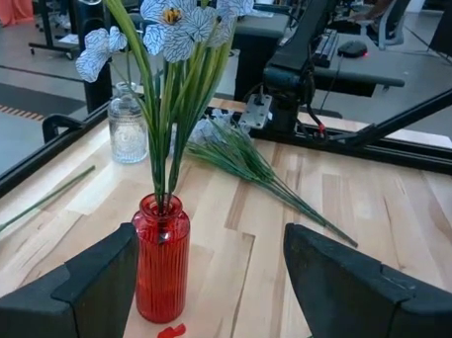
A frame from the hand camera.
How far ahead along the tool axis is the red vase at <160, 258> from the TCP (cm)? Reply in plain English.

The fingertips would draw even with the red vase at <160, 258> after a forward move of 13.1 centimetres.

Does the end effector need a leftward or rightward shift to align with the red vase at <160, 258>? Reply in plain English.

In this image, the red vase at <160, 258> sits on the gripper's left.

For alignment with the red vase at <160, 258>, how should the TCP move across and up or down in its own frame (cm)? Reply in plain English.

Aligning the claw with the red vase at <160, 258> in the gripper's own frame takes 3.0 centimetres left and 9.5 centimetres down.

